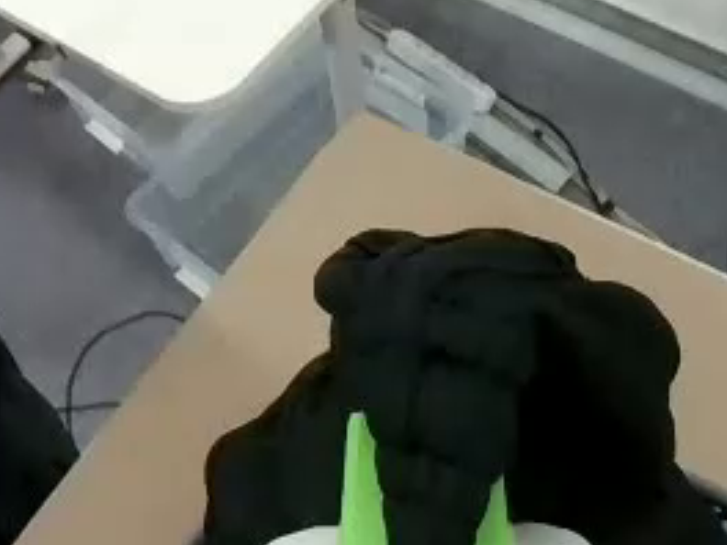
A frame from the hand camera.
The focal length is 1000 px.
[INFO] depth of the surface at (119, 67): 32.4 in
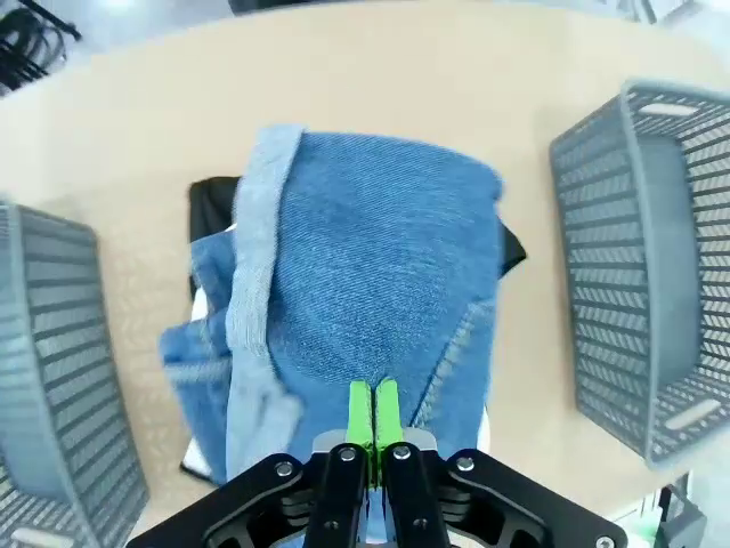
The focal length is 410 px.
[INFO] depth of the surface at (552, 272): 14.2 in
